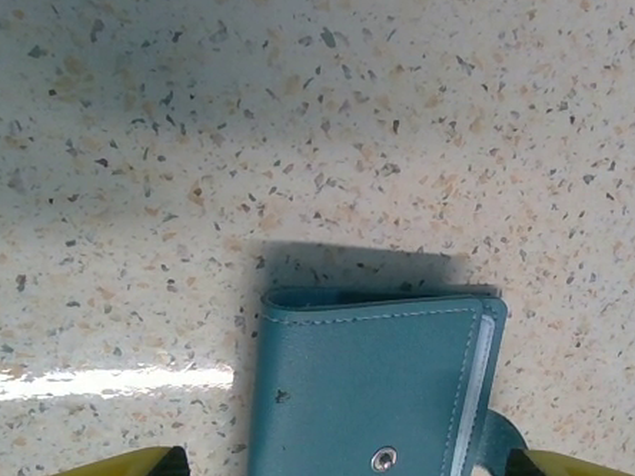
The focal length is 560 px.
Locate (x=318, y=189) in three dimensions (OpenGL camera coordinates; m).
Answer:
(0.000, 0.013, -0.153)

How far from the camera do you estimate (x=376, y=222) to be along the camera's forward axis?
0.528 feet

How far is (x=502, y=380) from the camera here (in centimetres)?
19.1

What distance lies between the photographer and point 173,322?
0.151 m

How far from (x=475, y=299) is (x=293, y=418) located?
0.063 meters

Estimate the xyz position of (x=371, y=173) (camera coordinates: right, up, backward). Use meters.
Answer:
(0.015, 0.018, -0.157)

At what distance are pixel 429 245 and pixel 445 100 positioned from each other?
0.042m

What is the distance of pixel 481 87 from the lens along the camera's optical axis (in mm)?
160

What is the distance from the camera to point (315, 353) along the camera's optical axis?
0.472ft

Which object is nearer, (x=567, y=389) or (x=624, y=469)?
(x=567, y=389)

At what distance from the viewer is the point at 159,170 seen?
5.52 inches

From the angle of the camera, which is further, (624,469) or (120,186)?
(624,469)

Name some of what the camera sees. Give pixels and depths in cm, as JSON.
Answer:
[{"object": "card holder", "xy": [368, 445], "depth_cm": 15.9}]

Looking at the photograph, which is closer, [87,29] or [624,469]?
[87,29]

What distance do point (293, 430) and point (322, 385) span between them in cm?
1.5

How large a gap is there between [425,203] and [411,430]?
0.069 metres

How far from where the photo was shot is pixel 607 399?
209 mm

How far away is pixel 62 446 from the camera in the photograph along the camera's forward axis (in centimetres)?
15.0
